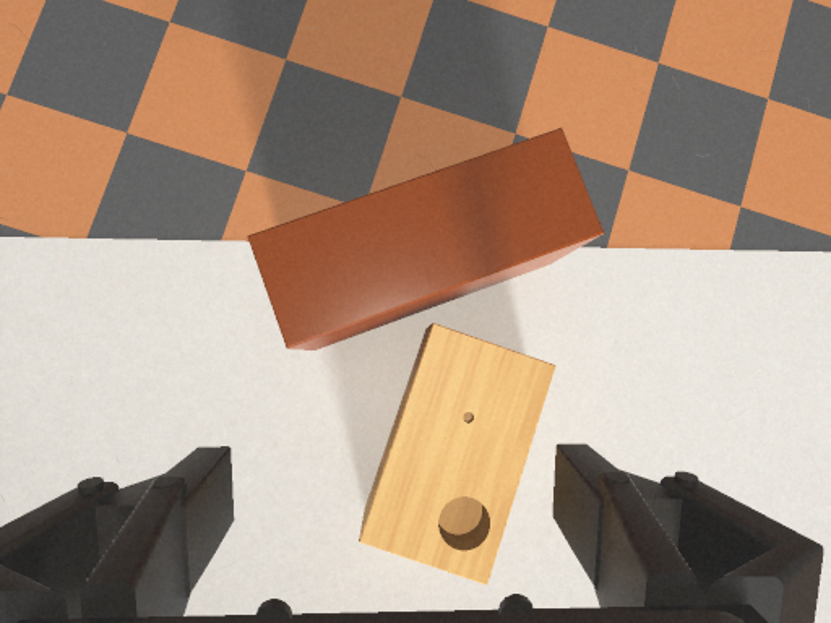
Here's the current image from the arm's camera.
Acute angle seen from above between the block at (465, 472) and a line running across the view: 71 deg
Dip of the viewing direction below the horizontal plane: 84 deg
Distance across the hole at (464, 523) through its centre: 0.7 in
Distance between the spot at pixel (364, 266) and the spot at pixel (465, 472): 3.3 in
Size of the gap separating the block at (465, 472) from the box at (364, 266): 0.3 in
